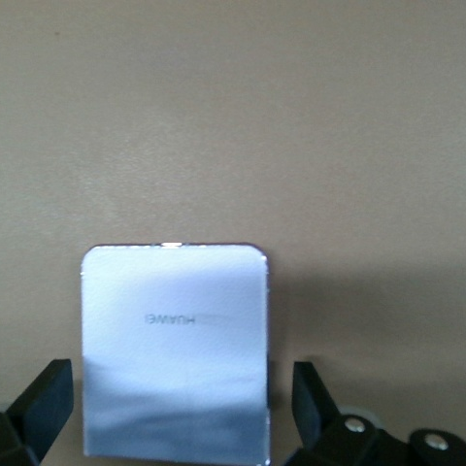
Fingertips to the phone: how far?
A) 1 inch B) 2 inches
A)
